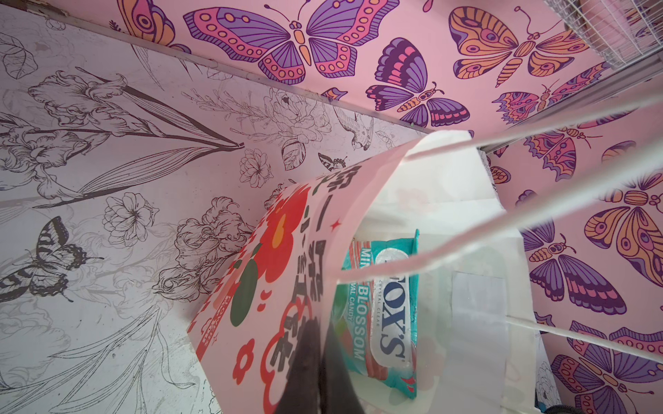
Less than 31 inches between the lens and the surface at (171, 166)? yes
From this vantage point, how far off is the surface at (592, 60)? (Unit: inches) 20 inches
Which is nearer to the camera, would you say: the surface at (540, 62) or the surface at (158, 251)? the surface at (158, 251)
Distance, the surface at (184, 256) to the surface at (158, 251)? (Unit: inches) 1 inch
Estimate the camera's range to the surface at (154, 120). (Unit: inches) 13 inches
